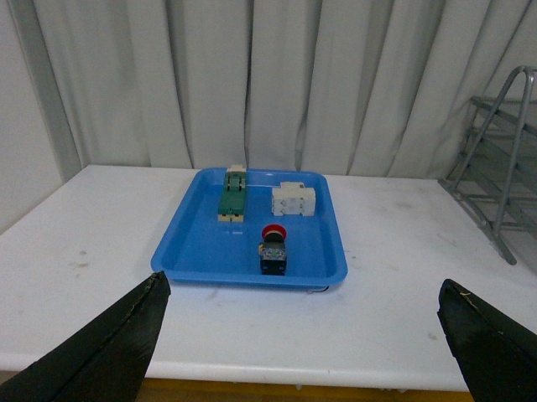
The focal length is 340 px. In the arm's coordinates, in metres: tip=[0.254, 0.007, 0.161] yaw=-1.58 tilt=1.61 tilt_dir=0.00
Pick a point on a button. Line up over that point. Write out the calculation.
Button: pixel (273, 248)
Spot straight below the gripper: below the image
Error right in the image ~ 0.004 m
Error up in the image ~ 0.305 m
Image right, in the arm's axes = (cos(yaw), sin(yaw)) = (cos(-1.58), sin(-1.58)) = (-0.009, -1.000)
Image up, in the arm's axes = (-sin(yaw), cos(yaw)) = (1.000, -0.009)
Move = error right * image right + error up * image up = 0.004 * (-0.009, -1.000) + 0.305 * (1.000, -0.009) = (0.305, -0.007) m
New position = tip + move = (0.254, 0.007) + (0.305, -0.007) = (0.559, 0.000) m
Length of the move = sqrt(0.305**2 + (-0.007)**2) = 0.305 m
Lined up before moving (within 0.02 m)? 0.305 >= 0.02, so no
